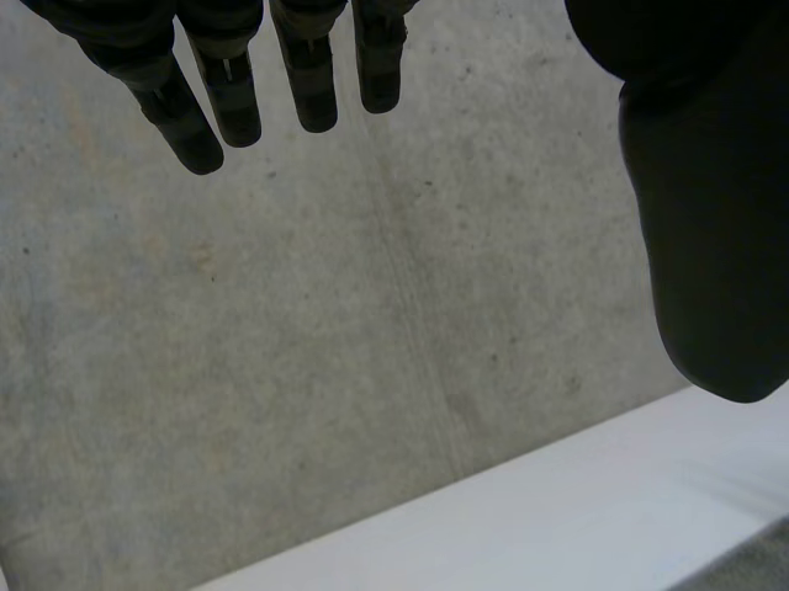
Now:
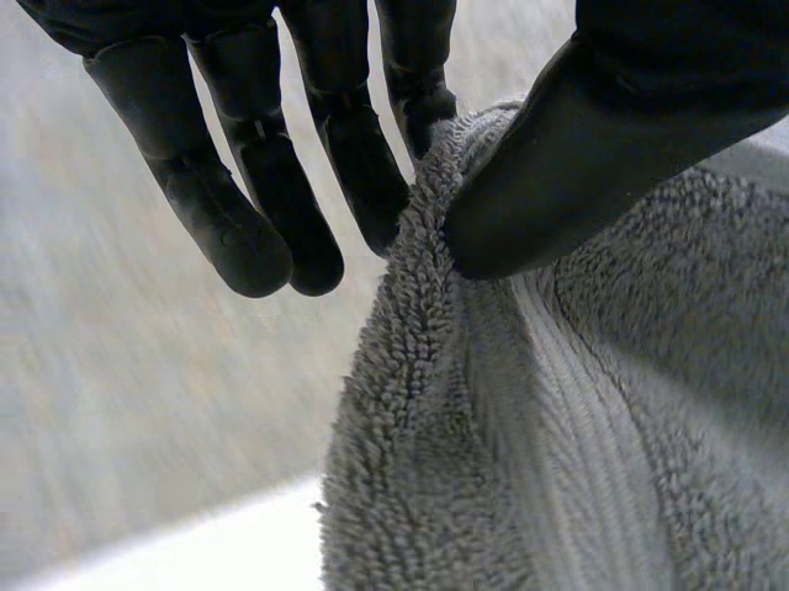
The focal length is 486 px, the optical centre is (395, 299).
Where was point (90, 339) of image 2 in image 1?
[121, 428]
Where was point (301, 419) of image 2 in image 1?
[301, 484]
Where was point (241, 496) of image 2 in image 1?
[252, 555]
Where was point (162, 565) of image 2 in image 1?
out of view
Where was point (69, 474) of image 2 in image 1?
[111, 540]
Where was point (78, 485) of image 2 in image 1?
[118, 549]
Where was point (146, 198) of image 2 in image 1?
[157, 309]
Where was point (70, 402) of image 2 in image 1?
[108, 480]
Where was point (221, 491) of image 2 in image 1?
[235, 551]
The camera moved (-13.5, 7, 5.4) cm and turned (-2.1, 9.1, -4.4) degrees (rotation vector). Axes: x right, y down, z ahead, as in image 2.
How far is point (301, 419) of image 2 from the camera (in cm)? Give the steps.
Match in image 1: (301, 484)
Lens distortion: small
Corrected for the turn = (301, 484) rotated by (2.1, -9.1, 4.4) degrees = (206, 461)
Parallax in x = 206 - 301 = -95 px
Pixels from centre = 206 - 395 = -189 px
Depth = (focal length * move right - pixels from centre * move ahead) / parallax = (486 * (-13.5) - (-189) * 5.4) / (-95) = (-6561 - (-1020.6)) / (-95) = -5540.4 / (-95) = 58.3 cm
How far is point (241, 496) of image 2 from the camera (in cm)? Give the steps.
Match in image 1: (252, 555)
Lens distortion: small
Corrected for the turn = (252, 555) rotated by (2.1, -9.1, 4.4) degrees = (147, 533)
Parallax in x = 147 - 241 = -94 px
Pixels from centre = 147 - 395 = -248 px
Depth = (focal length * move right - pixels from centre * move ahead) / parallax = (486 * (-13.5) - (-248) * 5.4) / (-94) = (-6561 - (-1339.2)) / (-94) = -5221.8 / (-94) = 55.6 cm
